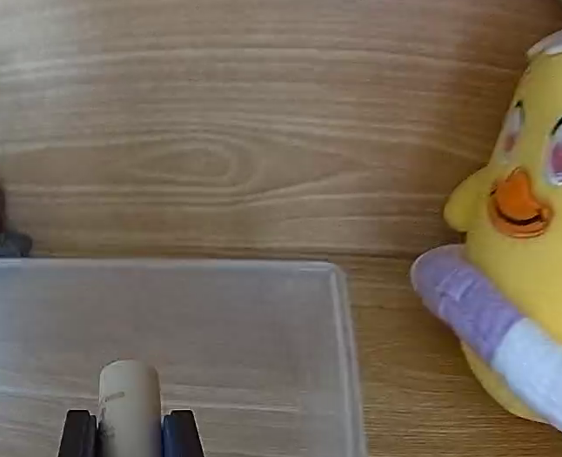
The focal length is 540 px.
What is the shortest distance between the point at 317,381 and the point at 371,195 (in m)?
0.133

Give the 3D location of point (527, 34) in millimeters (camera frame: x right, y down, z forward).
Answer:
(148, -111, 274)

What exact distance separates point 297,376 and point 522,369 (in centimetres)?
10.9

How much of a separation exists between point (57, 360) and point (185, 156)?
0.480 feet

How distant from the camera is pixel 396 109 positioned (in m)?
0.305

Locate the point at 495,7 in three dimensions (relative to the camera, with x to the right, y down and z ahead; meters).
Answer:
(0.127, -0.123, 0.268)

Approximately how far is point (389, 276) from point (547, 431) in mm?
139

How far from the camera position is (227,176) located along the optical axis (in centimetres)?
33.1

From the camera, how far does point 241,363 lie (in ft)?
0.803

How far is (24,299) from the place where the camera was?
22.2cm

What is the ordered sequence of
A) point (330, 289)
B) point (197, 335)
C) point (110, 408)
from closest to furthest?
point (110, 408) < point (330, 289) < point (197, 335)

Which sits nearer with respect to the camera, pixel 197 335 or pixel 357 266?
pixel 197 335

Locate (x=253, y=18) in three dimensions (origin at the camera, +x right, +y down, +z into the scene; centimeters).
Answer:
(-0.9, -11.5, 28.1)

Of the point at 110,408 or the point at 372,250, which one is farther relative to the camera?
the point at 372,250

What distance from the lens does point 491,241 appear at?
22.4 cm

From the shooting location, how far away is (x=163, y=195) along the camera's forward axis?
338 millimetres

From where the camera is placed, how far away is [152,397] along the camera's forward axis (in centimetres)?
11.6

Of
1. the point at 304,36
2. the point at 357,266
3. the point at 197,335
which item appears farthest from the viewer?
the point at 357,266

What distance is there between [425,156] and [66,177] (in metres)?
0.229

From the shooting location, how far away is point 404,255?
356mm

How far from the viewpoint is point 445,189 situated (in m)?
0.330

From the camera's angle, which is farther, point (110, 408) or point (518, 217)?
point (518, 217)

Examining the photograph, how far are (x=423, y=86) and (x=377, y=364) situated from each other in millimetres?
155
